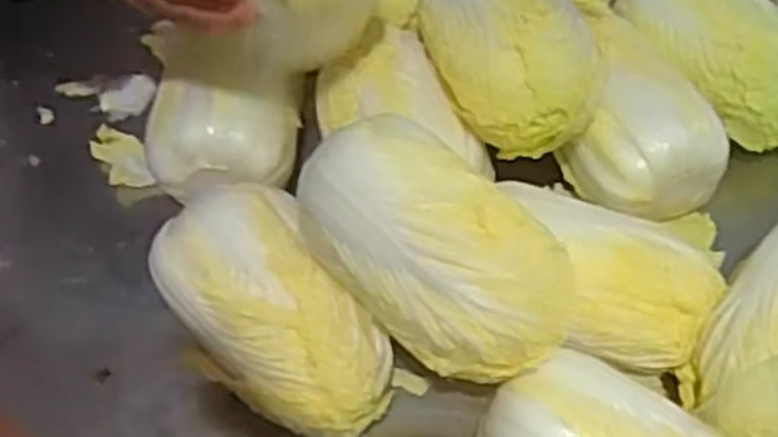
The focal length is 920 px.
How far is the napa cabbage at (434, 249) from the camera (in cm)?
50.7
